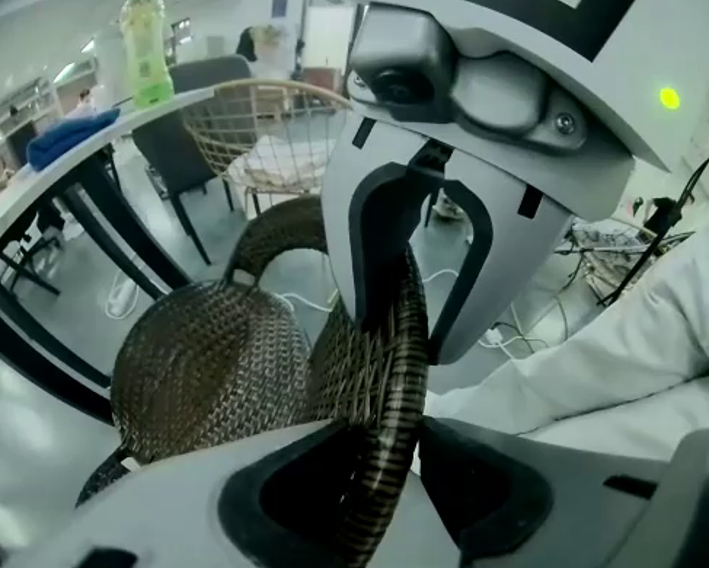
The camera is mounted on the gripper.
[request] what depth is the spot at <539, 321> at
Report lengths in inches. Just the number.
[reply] 38.6
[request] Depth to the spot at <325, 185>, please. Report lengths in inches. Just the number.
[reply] 4.8
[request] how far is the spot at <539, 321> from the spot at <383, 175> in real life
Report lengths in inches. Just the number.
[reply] 53.8
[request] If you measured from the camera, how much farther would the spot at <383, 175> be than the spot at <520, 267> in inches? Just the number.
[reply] 0.9
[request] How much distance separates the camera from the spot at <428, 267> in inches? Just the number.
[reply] 45.7
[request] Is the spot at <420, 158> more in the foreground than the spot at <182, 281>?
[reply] yes
